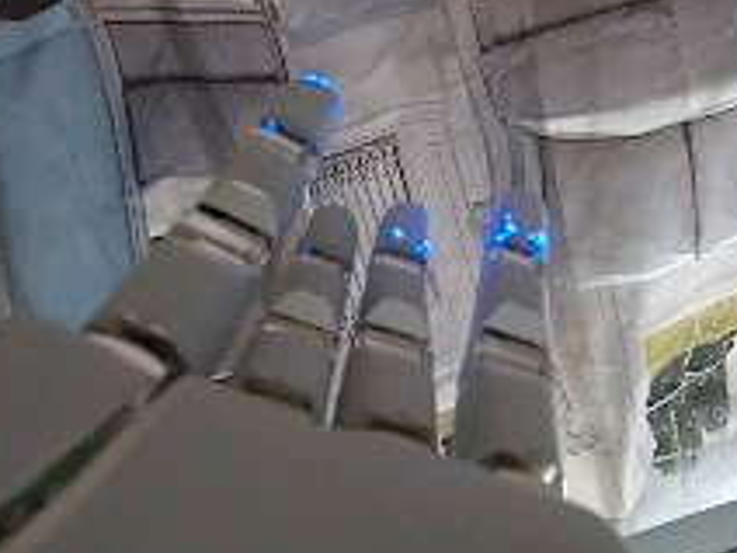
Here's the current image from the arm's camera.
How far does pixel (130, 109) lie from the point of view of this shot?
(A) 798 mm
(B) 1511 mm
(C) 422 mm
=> A
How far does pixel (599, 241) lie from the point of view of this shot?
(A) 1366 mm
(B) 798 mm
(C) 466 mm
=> B
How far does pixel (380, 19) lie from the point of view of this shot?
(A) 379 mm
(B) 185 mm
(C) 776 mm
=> C
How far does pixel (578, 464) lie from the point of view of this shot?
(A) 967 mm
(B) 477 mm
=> A
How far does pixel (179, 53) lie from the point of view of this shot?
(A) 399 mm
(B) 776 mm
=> B
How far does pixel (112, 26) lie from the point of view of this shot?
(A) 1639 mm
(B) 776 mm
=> B
